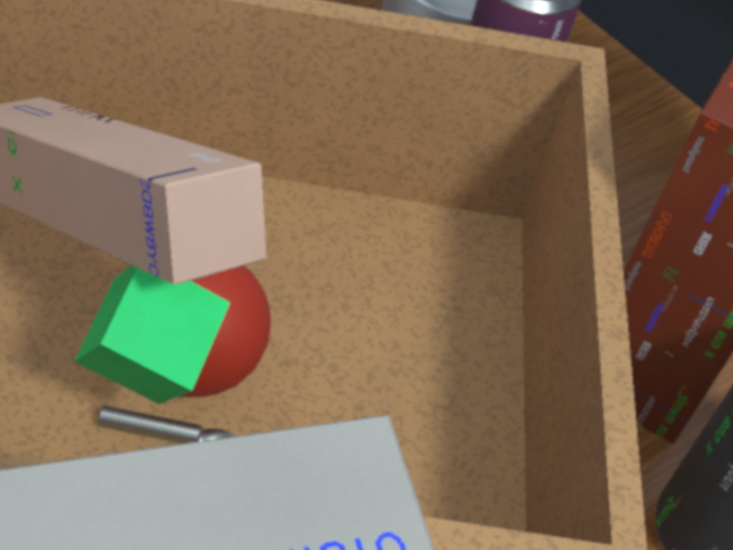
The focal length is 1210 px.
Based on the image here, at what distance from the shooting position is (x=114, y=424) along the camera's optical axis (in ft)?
1.835

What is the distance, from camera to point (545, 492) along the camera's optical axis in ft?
1.772

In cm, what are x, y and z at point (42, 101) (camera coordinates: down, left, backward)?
(-8.4, 15.7, -58.6)

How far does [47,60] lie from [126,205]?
0.688 ft

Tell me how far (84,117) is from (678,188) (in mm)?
264

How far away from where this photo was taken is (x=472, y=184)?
0.684 meters

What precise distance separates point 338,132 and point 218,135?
2.65 inches

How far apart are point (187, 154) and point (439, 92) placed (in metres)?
0.197

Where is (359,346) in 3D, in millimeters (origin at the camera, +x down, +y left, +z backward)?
(37, 3, -622)

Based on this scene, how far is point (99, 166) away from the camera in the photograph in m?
0.474

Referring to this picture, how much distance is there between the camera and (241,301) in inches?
21.47

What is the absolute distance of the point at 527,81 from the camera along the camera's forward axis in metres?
0.627

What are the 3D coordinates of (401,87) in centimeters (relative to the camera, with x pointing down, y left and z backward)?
(-9.8, -1.8, -63.6)

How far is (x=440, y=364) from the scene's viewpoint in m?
0.623

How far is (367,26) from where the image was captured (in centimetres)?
60.8

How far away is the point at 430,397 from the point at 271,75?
18.7 centimetres

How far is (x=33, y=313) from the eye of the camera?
1.978 feet
